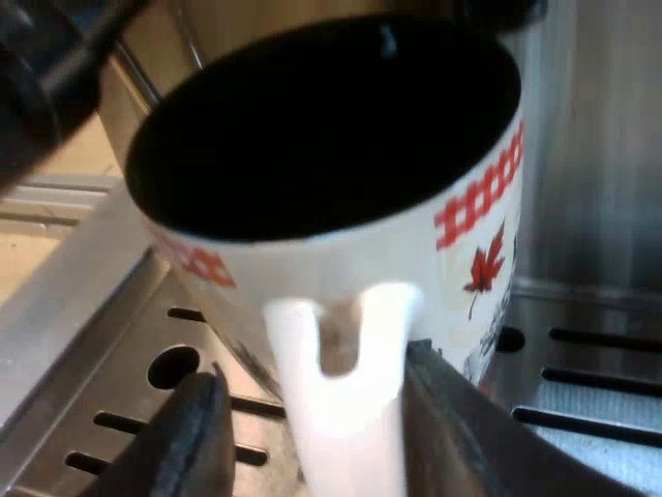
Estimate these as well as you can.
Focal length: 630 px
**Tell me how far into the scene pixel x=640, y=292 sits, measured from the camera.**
22.0 centimeters

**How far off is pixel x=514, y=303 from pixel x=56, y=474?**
16.6 centimeters

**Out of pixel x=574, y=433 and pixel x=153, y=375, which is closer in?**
pixel x=574, y=433

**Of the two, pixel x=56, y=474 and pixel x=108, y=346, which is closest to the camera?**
pixel x=56, y=474

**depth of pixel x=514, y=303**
22.8 centimeters

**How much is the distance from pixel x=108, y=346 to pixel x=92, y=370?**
1.2 centimeters

